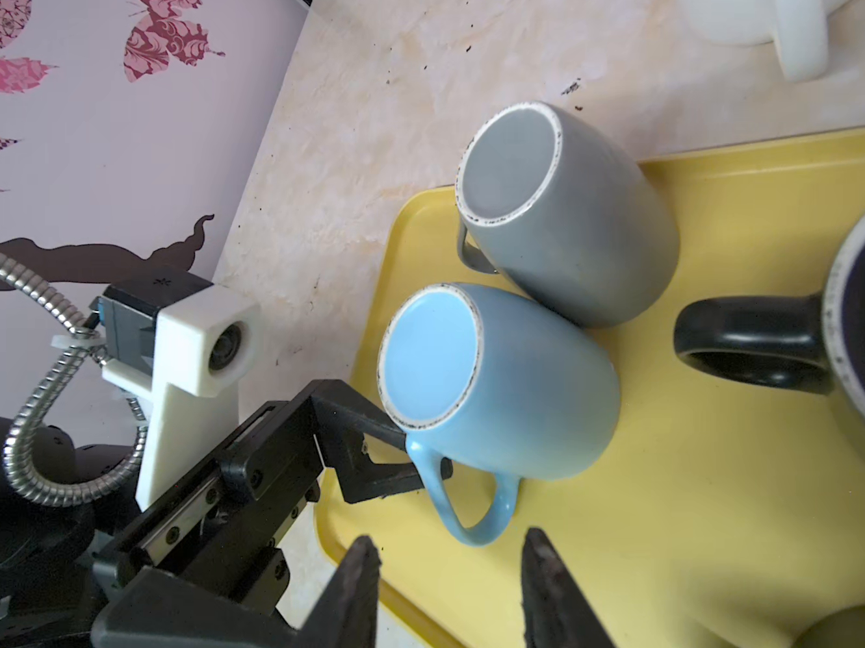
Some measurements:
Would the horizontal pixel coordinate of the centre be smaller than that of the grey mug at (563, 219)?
yes
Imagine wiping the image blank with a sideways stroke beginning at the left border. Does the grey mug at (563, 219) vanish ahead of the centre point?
no
